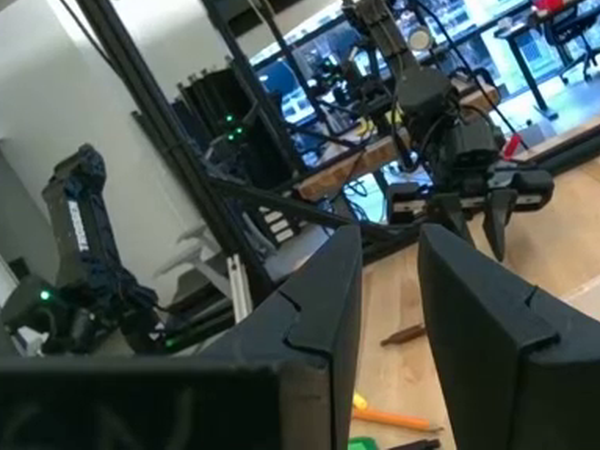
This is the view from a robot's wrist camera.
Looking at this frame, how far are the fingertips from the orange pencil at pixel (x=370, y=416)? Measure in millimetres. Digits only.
387
